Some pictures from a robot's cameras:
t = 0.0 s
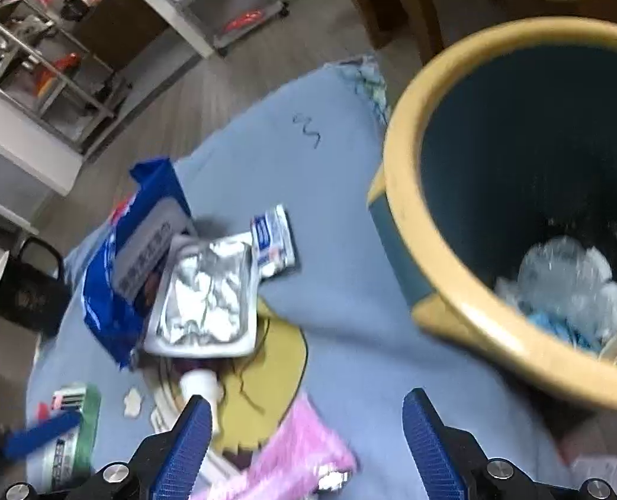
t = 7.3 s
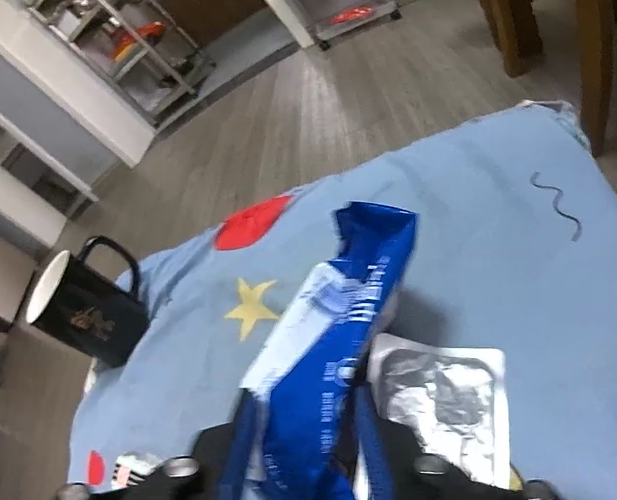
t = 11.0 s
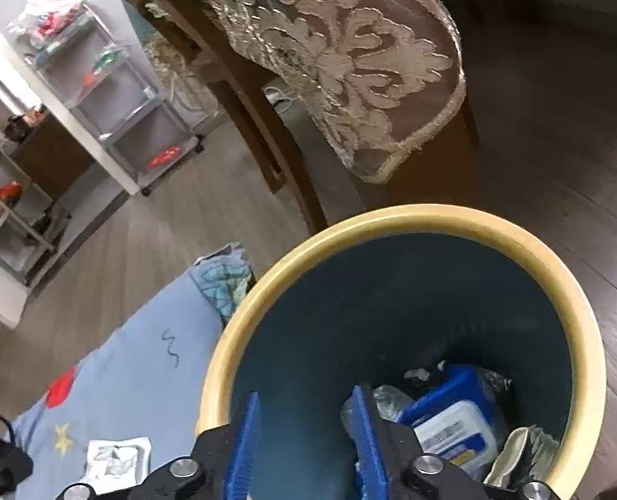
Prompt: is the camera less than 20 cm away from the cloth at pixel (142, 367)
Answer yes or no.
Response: No.

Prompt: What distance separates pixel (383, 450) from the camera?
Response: 8 cm.

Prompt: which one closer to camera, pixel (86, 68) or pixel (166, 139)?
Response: Pixel (86, 68).

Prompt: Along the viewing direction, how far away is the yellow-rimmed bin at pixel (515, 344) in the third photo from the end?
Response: 11 cm.

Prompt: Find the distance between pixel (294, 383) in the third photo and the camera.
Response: 31 cm.

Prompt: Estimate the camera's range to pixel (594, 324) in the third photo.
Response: 15 cm.

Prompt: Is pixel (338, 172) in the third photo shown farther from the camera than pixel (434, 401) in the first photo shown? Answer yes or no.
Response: Yes.

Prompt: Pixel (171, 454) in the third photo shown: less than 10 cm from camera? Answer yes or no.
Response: No.

